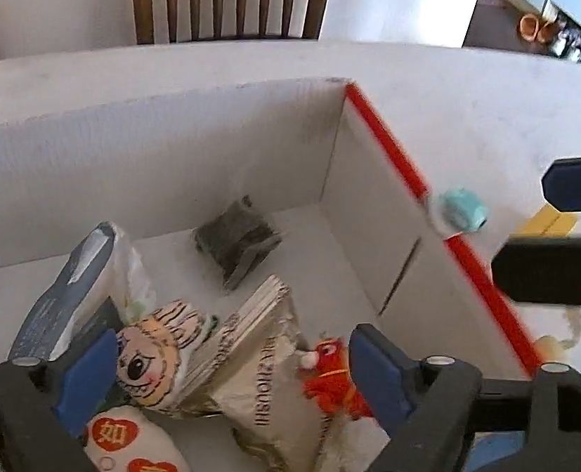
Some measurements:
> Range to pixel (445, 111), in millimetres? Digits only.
492
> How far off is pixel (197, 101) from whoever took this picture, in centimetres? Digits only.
27.9
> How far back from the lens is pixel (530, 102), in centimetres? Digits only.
53.3
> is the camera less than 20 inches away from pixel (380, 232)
yes
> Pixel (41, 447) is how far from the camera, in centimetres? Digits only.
6.7
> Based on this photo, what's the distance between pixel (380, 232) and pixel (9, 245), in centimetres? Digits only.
22.8
